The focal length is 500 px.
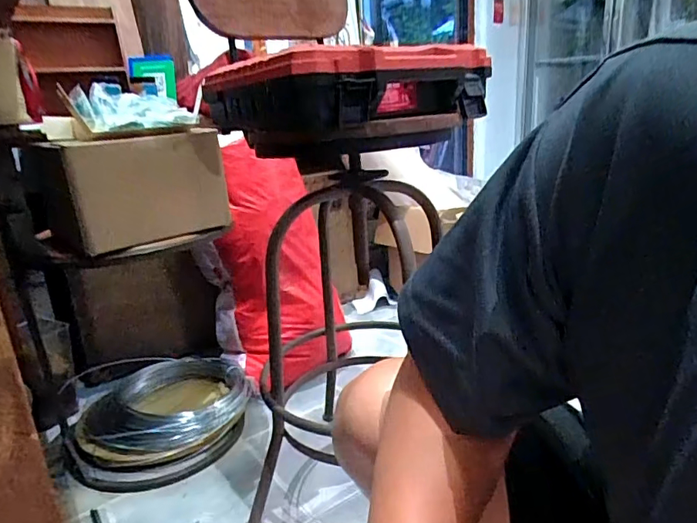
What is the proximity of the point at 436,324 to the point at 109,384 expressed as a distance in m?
1.407

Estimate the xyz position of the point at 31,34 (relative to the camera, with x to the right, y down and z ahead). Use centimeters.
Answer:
(-94.6, -67.7, 149.1)

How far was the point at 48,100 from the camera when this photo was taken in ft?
4.066

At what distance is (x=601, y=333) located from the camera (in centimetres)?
23.7

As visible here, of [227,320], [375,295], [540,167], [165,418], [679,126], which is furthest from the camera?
[375,295]

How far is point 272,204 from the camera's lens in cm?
136.0

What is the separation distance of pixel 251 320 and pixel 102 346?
47.4 centimetres

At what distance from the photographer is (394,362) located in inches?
19.83

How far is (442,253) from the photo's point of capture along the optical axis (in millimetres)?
349

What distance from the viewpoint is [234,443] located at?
45.93 inches

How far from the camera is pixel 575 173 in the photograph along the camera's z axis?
232 mm

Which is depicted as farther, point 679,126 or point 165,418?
point 165,418

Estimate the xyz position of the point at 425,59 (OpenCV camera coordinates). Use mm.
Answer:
(103, -270, 671)

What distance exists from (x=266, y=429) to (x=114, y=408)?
352 mm

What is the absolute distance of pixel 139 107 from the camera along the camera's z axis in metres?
0.946

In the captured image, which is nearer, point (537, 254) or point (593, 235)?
point (593, 235)

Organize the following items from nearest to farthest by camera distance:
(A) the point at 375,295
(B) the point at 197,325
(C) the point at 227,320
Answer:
(C) the point at 227,320
(B) the point at 197,325
(A) the point at 375,295

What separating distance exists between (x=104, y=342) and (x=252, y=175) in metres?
0.677

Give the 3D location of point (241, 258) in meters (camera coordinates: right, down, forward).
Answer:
(-0.286, -0.009, 1.338)

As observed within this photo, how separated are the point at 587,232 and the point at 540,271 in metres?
0.040

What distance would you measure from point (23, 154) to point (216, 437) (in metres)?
0.873

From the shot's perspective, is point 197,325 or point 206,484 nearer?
point 206,484

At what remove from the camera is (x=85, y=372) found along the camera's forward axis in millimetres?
1462
